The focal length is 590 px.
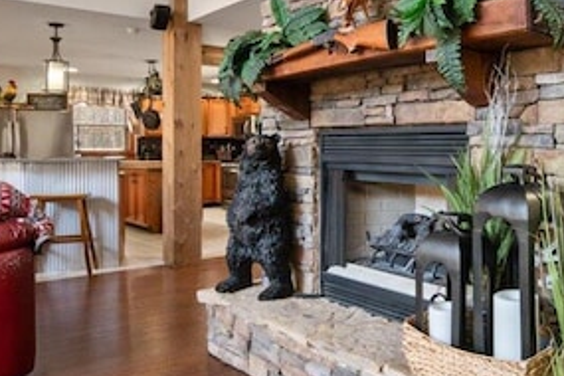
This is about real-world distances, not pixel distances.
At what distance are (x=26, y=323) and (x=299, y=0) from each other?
2047 millimetres

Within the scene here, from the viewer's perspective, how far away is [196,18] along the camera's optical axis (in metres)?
5.36

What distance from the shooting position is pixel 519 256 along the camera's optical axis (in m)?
1.74

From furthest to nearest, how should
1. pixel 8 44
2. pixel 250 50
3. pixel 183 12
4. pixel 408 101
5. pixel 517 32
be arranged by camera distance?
pixel 8 44 > pixel 183 12 > pixel 250 50 > pixel 408 101 > pixel 517 32

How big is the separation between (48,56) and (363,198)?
233 inches

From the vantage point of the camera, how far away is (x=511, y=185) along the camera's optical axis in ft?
5.81

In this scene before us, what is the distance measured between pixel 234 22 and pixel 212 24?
23 cm

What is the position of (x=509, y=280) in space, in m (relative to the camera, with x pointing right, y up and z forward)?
(0.76, -0.31, 1.91)

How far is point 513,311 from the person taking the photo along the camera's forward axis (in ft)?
5.81

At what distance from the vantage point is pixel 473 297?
73.4 inches

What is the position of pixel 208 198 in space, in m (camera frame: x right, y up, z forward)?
(-1.06, -0.14, 9.90)

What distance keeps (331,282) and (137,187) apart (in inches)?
227

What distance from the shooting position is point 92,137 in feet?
36.4

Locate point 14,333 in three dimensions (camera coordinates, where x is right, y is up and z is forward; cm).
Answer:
(-116, -64, 308)

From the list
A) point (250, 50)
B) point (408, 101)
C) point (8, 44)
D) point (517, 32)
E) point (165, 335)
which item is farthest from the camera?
point (8, 44)

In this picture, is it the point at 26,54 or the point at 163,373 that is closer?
the point at 163,373

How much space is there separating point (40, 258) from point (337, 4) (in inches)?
156

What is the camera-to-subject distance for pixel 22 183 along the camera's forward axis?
571 centimetres

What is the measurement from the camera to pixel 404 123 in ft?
8.56

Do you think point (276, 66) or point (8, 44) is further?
point (8, 44)

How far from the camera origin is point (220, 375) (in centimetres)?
301

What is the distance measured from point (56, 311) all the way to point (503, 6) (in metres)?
3.69
